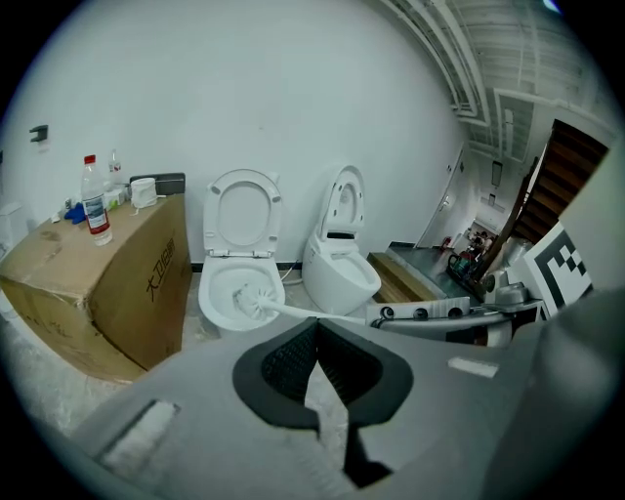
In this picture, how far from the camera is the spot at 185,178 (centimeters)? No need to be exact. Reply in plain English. The estimated depth of the spot at 185,178 from the camera is 55 cm.
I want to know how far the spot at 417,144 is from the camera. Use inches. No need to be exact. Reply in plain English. In camera coordinates, the spot at 417,144 has a depth of 46 in.
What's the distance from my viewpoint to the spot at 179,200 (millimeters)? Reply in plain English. The camera sees the spot at 179,200 at a depth of 595 mm.
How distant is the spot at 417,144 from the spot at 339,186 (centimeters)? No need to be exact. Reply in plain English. The segment joining the spot at 339,186 and the spot at 417,144 has a length of 118 cm.
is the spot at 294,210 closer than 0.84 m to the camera Nope
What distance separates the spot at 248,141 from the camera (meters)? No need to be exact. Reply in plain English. The camera sees the spot at 248,141 at a depth of 0.68 m.
